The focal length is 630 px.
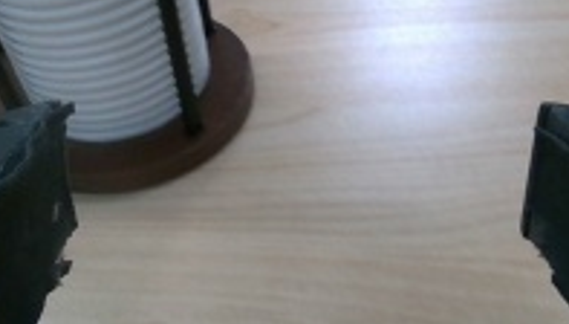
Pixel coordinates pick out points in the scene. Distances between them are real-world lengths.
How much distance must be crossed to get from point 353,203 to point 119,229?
0.083 m

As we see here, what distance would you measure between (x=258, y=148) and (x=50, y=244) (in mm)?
157

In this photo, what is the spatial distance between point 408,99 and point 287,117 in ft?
0.163

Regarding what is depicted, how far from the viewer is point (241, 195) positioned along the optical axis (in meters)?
0.230

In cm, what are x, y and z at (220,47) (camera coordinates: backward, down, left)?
(-27.3, -5.1, 2.8)

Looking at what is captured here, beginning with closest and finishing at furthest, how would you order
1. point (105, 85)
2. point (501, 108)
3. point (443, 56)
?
point (105, 85) → point (501, 108) → point (443, 56)

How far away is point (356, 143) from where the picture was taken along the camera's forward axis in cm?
24.3

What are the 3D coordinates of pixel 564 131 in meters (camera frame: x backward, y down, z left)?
(-0.091, -0.004, -0.040)

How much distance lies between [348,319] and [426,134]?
0.273ft

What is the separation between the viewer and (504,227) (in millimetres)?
211

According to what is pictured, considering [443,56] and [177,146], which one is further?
[443,56]

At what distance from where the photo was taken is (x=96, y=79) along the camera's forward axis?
21.6 cm

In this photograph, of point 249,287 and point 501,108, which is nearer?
point 249,287

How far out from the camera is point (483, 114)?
24.8 centimetres

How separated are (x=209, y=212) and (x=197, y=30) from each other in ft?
0.232

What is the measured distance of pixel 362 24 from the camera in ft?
0.968

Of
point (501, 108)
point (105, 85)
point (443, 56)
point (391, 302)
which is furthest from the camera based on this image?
point (443, 56)

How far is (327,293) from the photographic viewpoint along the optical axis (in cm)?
20.0

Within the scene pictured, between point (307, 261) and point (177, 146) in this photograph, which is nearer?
point (307, 261)

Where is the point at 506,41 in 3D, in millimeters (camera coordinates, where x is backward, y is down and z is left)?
(-276, -53, -97)

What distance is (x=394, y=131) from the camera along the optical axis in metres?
0.246

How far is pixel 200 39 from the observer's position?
0.797ft

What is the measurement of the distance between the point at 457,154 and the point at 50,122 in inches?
6.79
